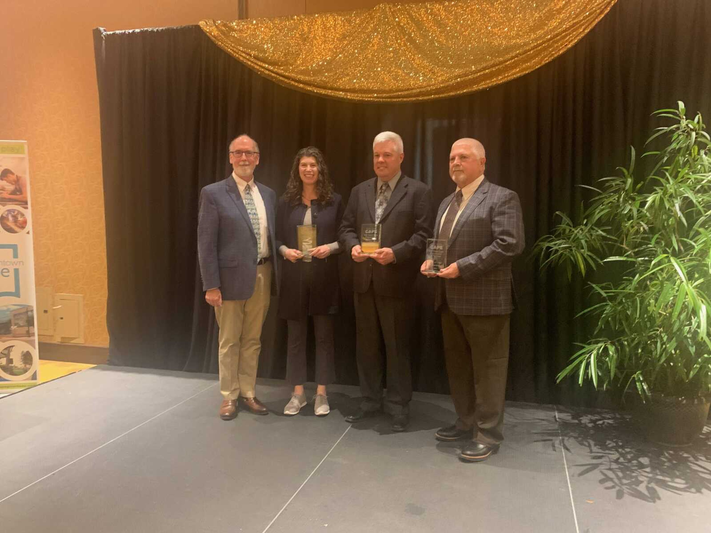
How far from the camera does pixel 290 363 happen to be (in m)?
3.05

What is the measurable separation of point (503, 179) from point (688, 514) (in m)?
1.95

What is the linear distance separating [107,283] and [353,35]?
2.74 m

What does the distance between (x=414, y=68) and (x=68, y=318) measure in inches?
135

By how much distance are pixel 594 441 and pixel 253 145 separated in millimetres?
2421

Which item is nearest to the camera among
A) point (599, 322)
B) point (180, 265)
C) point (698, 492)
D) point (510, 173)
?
point (698, 492)

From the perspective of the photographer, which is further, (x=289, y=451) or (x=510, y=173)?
(x=510, y=173)

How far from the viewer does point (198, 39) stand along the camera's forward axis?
3689mm

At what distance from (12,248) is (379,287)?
8.23 feet

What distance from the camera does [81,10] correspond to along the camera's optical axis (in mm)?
4188

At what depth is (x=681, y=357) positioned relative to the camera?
2451 millimetres

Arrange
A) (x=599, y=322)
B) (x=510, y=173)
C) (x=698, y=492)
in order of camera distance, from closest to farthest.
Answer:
(x=698, y=492)
(x=599, y=322)
(x=510, y=173)

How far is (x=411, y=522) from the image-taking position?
1.97m

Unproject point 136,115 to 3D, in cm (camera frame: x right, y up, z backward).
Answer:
(-163, 113, -388)

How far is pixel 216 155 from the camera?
3742mm

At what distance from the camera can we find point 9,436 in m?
2.72

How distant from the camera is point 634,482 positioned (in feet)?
7.45

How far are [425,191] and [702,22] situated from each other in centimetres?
180

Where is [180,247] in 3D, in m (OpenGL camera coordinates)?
(-1.28, 0.14, -3.82)

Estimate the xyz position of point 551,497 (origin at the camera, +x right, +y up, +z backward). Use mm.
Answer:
(808, -955, -2150)

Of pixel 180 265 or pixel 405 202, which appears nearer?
pixel 405 202

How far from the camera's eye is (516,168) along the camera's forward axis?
318 cm

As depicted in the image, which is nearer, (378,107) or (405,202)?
(405,202)
